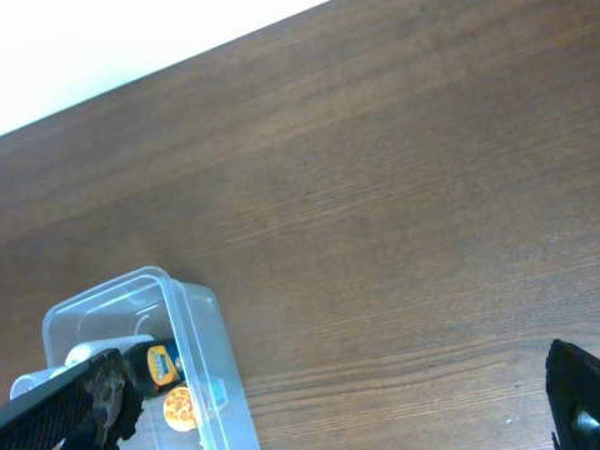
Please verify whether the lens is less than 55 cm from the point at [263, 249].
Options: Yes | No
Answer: Yes
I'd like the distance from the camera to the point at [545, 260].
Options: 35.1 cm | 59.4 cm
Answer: 35.1 cm
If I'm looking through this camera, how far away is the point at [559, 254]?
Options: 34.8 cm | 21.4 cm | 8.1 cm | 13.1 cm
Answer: 34.8 cm
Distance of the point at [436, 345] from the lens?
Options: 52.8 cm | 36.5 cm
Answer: 36.5 cm
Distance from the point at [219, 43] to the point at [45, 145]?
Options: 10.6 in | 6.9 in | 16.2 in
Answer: 10.6 in
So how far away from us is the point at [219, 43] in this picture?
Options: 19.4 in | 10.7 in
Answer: 19.4 in
